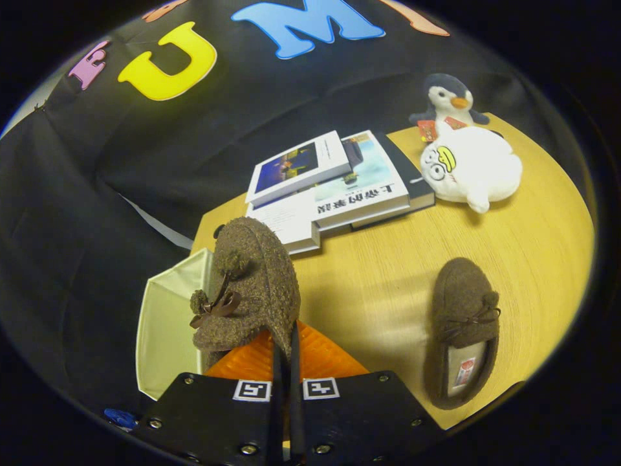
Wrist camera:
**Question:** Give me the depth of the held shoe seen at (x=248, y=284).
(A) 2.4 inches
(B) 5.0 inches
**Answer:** (B)

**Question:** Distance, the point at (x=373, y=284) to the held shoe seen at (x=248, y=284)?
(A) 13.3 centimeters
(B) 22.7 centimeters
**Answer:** (B)

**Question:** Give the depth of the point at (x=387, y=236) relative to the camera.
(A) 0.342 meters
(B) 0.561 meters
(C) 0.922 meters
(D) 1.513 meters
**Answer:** (A)

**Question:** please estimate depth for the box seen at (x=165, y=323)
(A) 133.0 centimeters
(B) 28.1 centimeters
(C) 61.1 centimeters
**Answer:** (B)

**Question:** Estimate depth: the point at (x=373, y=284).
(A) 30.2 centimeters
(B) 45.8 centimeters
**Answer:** (A)

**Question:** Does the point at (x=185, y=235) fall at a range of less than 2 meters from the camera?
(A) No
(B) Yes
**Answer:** (B)

